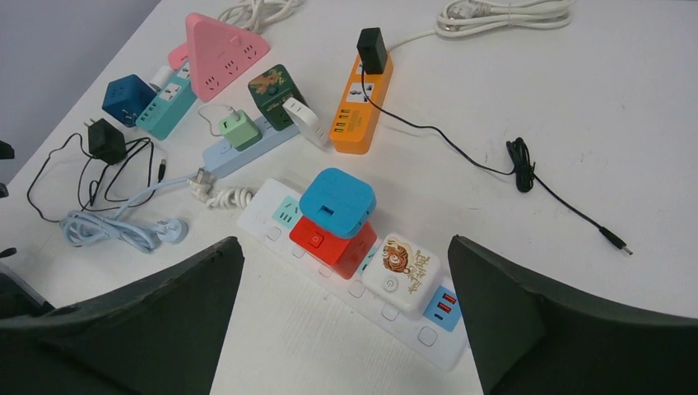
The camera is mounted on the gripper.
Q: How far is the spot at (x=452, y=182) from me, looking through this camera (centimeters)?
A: 42.1
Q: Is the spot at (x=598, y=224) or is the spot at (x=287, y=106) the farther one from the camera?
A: spot at (x=287, y=106)
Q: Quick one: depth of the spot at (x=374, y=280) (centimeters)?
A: 30.9
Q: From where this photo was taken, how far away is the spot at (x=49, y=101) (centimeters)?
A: 73.8
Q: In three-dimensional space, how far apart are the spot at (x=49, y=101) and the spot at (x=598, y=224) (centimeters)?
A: 98.9
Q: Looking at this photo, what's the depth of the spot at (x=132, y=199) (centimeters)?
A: 53.8
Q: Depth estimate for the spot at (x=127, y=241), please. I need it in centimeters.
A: 49.8
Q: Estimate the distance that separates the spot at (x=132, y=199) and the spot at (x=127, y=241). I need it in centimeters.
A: 7.4
